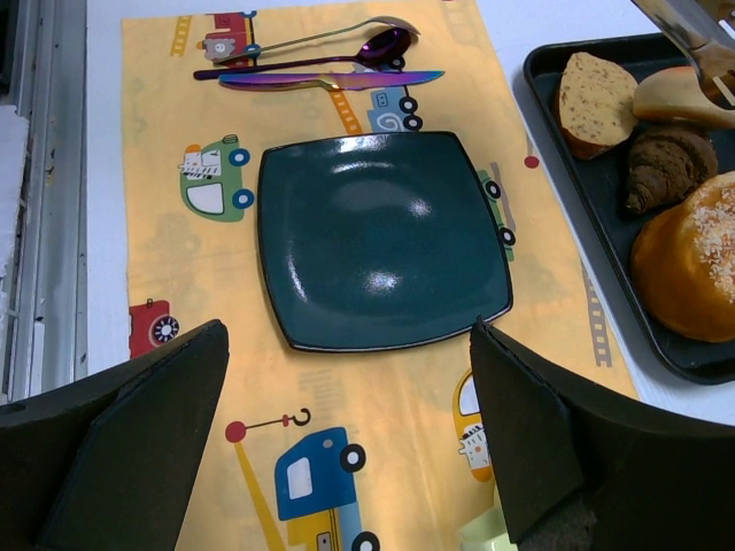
For alignment with the bread at (595, 119), the direction of travel is right.
The horizontal offset in the image from the tool tip to the black tray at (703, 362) is 27.3 cm to the right.
For alignment with the purple spoon, the direction of travel is right.
The off-center distance of the dark brown pastry at (672, 157) from the gripper centerline is 26.4 cm to the right.
Looking down the gripper's axis, the fingertips are behind the black tray by 9.5 cm.
The knife lies to the gripper's left.
